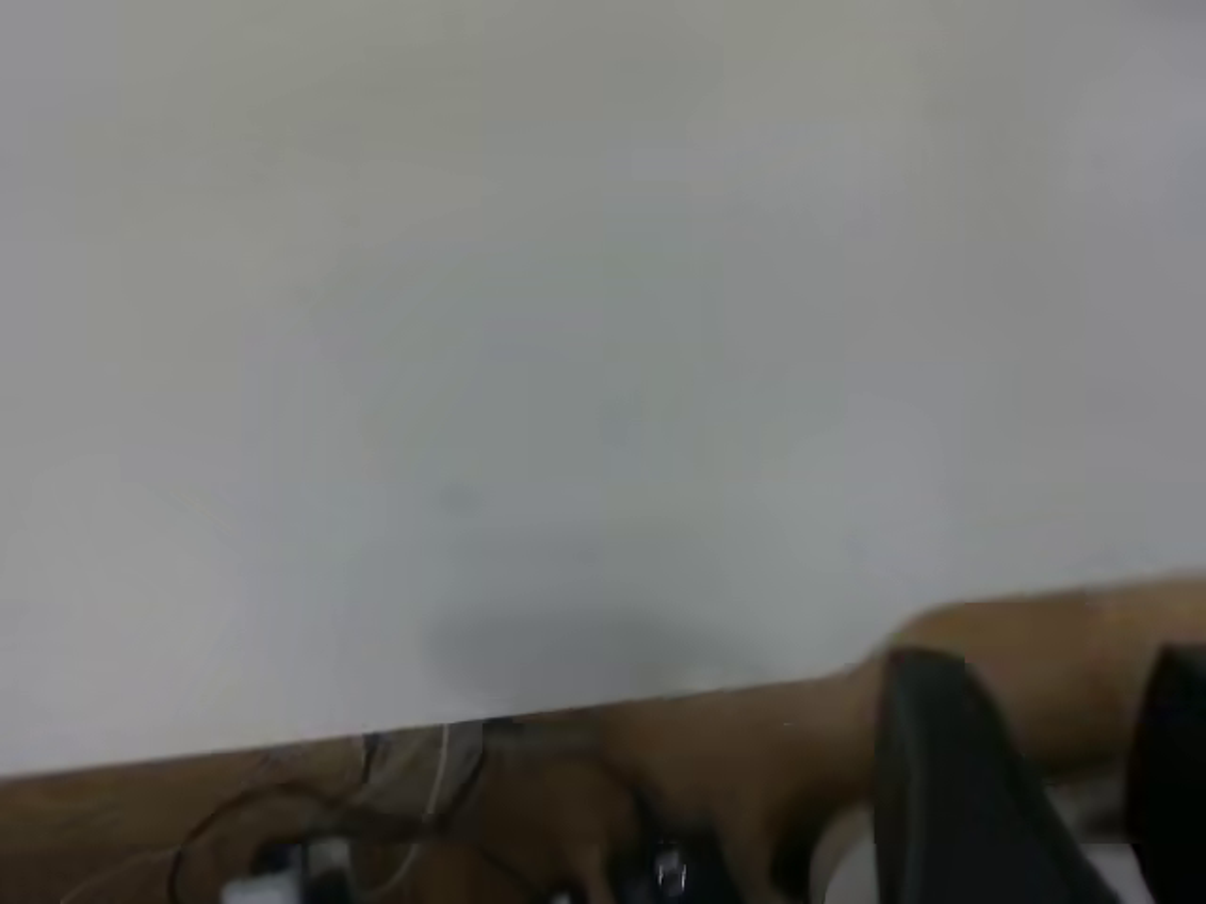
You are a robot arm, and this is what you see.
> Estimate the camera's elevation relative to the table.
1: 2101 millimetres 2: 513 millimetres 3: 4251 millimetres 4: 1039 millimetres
2
